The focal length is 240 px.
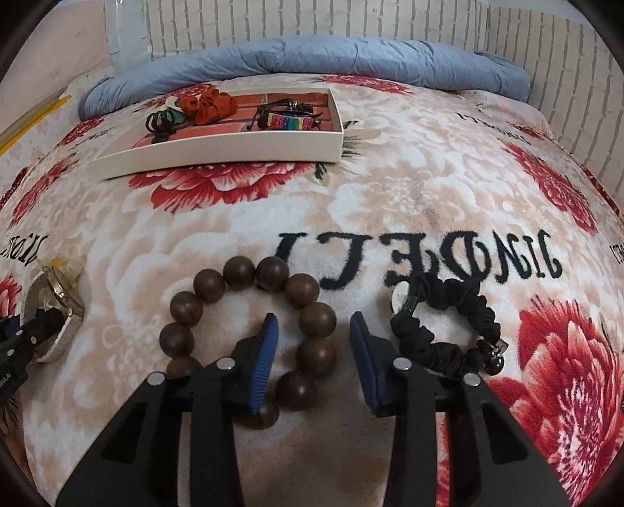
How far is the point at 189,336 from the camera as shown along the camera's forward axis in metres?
0.10

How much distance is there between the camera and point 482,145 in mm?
306

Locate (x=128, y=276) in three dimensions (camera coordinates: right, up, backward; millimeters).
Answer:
(-136, -15, -139)

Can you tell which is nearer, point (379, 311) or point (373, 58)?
point (379, 311)

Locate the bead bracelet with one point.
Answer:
(249, 316)

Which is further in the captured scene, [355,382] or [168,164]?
[168,164]

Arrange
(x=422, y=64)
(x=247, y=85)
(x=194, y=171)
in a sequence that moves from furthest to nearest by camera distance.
1. (x=422, y=64)
2. (x=247, y=85)
3. (x=194, y=171)

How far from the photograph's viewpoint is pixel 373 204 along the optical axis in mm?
193

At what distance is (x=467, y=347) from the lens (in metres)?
0.11

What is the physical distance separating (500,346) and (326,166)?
8.52 inches

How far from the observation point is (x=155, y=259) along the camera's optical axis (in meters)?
0.15

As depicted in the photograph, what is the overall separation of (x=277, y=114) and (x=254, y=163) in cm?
9.2

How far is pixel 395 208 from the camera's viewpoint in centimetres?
19.0

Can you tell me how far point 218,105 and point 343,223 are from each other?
0.30 metres

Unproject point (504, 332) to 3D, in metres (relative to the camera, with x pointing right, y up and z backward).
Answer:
(0.122, -0.049, -0.111)

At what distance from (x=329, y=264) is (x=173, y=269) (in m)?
0.11

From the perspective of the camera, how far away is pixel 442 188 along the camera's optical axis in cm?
20.6

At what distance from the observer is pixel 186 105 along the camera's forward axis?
27.7 centimetres
